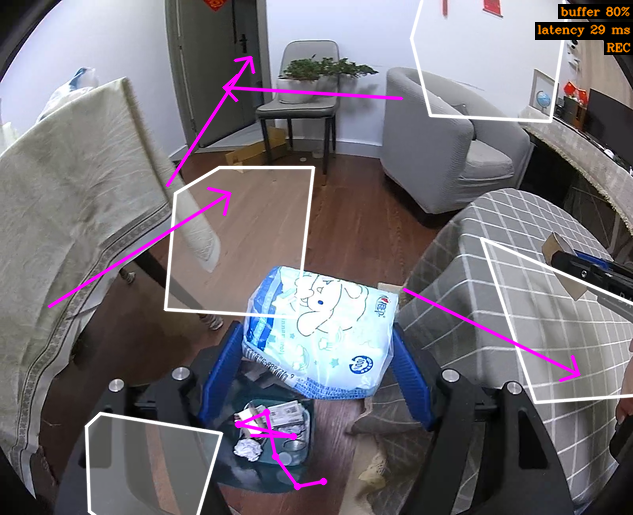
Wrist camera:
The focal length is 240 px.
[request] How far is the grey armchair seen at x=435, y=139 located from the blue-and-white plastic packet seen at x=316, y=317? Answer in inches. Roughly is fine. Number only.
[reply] 36
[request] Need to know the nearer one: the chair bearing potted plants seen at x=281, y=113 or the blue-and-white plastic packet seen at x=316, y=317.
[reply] blue-and-white plastic packet
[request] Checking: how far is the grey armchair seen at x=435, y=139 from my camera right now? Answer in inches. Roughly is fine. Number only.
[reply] 29
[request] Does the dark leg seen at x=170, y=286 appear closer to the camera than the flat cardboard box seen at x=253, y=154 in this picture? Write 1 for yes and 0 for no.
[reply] 1
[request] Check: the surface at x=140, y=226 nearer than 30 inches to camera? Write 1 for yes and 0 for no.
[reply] 1
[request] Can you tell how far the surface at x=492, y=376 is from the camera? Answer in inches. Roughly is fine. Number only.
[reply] 5
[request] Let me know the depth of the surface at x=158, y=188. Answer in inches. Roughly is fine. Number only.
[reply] 13
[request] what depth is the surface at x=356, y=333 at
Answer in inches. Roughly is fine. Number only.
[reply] 4
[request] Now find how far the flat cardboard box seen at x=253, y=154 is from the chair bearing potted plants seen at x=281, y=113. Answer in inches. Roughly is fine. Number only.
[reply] 21
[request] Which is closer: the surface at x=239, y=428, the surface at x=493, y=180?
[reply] surface at x=239, y=428
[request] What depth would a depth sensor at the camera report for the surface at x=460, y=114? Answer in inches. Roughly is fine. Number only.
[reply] 25
